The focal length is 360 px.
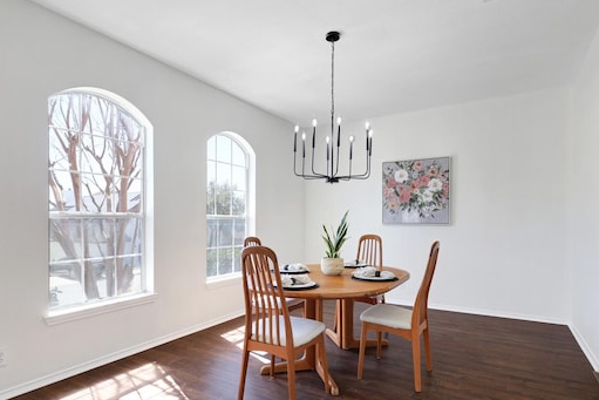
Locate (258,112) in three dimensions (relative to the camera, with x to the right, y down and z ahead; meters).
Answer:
(-0.56, -1.17, 4.84)

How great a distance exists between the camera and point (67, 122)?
2.77m

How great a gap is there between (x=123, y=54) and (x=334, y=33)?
1.81 m

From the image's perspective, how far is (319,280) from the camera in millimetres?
2733

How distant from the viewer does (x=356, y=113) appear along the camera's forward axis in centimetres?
506

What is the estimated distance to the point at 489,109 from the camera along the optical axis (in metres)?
4.53

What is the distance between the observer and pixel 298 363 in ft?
8.95

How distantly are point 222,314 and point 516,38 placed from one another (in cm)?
389

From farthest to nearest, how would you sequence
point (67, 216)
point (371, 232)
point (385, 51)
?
point (371, 232) > point (385, 51) > point (67, 216)

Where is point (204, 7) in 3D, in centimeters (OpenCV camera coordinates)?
(-67, -135, 256)

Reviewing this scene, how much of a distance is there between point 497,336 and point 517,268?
1067mm

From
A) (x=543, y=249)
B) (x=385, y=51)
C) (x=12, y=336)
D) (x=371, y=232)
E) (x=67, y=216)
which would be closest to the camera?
(x=12, y=336)

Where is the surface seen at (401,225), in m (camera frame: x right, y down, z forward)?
(1.41, 0.37, 4.98)

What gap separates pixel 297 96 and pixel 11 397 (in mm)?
3825

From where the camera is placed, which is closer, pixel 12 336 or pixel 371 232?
pixel 12 336

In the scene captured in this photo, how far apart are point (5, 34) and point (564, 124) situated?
5251mm

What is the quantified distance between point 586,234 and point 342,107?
116 inches

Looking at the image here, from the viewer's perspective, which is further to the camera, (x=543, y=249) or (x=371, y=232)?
(x=371, y=232)

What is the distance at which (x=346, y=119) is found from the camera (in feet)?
17.6

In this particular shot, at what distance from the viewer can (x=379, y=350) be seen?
9.75 feet

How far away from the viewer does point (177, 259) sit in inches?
138

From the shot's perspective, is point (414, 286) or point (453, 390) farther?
point (414, 286)

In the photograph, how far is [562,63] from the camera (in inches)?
140
